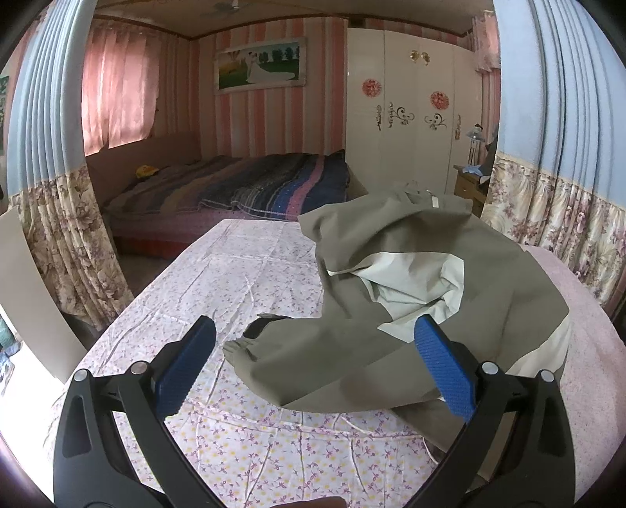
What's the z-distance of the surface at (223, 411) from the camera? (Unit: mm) ~198 mm
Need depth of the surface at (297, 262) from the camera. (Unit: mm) ~454 mm
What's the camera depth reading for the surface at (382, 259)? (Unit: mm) ~317 mm
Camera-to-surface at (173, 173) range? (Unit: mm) ~2188 mm
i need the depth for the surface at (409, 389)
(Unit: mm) ~151 mm
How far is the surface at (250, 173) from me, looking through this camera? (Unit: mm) ~2049 mm
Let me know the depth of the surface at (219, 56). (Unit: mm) ~2471 mm
